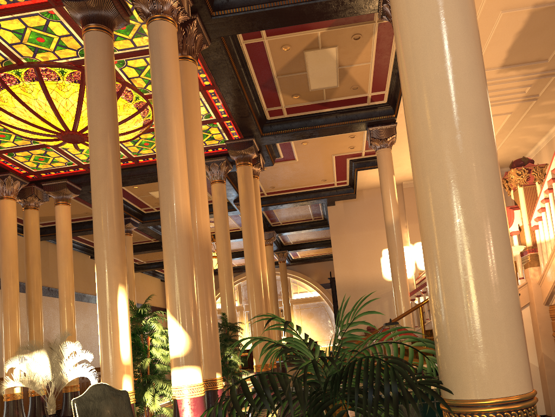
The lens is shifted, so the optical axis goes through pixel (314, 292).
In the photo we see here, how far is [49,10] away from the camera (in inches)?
256

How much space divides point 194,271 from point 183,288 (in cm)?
27

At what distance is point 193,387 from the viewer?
5273mm

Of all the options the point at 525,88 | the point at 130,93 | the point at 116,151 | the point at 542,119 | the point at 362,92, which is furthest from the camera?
the point at 542,119

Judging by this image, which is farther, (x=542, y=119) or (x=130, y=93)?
(x=542, y=119)

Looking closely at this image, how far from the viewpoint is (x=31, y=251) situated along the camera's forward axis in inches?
454

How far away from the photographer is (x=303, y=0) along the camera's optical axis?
654cm

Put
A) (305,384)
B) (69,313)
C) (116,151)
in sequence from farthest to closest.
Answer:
(69,313), (116,151), (305,384)

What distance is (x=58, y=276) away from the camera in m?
11.4

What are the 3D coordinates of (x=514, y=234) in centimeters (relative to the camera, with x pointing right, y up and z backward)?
(258, 76, -612)

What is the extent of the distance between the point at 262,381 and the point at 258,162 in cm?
1010

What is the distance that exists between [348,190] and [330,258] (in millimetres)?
11464

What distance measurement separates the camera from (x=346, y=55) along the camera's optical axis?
8.37m

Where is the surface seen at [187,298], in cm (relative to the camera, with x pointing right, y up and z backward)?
(-145, -7, -540)

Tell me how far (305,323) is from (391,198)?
1723 cm

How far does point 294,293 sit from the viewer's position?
2737 centimetres

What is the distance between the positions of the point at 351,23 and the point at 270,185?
7344mm

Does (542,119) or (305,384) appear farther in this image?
(542,119)

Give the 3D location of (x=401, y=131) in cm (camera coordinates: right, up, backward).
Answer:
(217, 410, -1203)

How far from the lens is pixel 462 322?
1.79m

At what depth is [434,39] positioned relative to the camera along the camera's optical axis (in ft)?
6.21

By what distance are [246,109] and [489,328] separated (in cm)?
857

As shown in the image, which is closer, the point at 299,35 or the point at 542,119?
the point at 299,35
